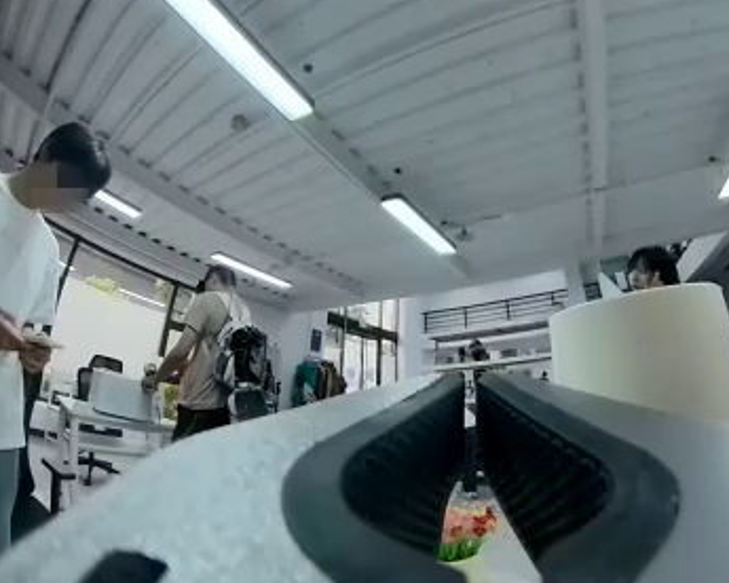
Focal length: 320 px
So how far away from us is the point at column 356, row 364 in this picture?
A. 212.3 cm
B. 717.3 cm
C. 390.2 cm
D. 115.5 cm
B. 717.3 cm
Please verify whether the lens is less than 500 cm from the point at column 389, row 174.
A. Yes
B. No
A. Yes
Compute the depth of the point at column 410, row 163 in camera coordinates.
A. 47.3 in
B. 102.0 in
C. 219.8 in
B. 102.0 in
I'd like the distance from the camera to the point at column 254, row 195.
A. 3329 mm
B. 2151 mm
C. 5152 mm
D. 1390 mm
A. 3329 mm
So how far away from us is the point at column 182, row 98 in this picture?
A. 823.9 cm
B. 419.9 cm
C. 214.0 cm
C. 214.0 cm
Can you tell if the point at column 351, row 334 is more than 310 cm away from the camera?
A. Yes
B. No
A. Yes
